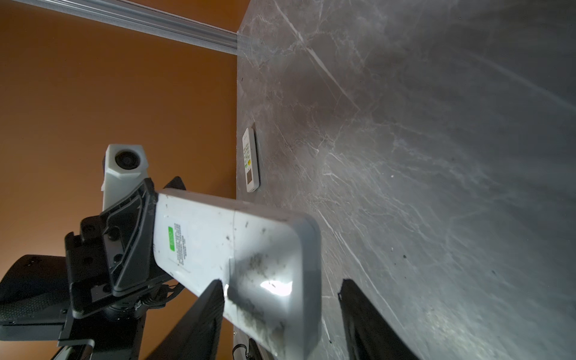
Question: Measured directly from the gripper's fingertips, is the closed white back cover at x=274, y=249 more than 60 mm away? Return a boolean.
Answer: false

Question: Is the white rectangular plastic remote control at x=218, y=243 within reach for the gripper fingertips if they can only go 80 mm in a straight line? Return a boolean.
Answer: true

